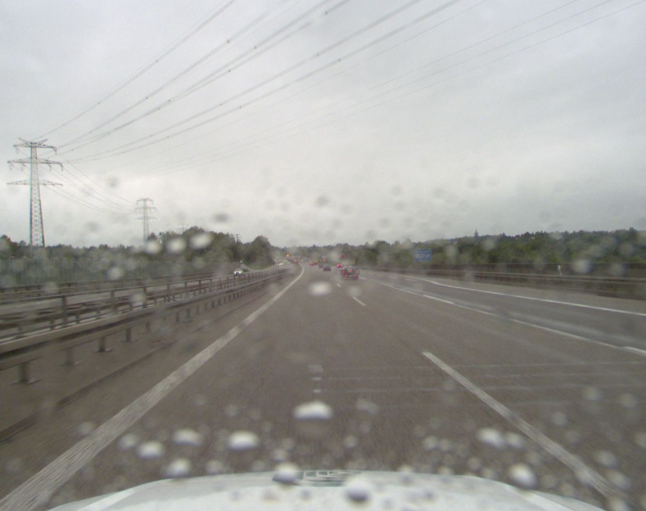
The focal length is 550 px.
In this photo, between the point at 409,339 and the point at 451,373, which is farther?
the point at 409,339

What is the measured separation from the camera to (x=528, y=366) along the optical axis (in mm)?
8057

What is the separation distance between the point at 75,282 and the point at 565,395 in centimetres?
5824

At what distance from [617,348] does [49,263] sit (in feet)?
171

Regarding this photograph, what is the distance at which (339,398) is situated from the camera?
6.31m

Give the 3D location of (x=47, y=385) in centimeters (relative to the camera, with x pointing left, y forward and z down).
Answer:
(350, 678, 163)

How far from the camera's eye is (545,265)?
36.8 metres

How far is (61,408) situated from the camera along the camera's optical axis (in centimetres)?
593

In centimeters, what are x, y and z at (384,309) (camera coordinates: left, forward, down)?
(-215, 1924, 190)

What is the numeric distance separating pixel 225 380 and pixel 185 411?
1536 millimetres

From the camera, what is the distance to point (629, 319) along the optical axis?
14405mm

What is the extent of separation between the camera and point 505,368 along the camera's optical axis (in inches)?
321

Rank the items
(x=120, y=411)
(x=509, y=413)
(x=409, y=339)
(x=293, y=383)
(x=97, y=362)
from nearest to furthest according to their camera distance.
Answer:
(x=509, y=413)
(x=120, y=411)
(x=293, y=383)
(x=97, y=362)
(x=409, y=339)

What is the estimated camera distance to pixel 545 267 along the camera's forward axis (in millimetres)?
37038

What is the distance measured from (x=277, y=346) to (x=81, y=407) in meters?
4.95

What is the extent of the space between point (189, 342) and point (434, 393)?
20.4 feet

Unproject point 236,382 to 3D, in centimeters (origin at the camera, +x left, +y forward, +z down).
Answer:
(118, 733, 170)

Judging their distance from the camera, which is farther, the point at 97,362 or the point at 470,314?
the point at 470,314

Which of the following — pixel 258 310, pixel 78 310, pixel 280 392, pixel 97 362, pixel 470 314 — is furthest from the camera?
pixel 258 310

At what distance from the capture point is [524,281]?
39.2m

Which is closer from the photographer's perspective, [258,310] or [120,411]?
[120,411]

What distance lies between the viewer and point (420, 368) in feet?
26.7

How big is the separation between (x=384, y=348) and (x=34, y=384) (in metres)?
5.83
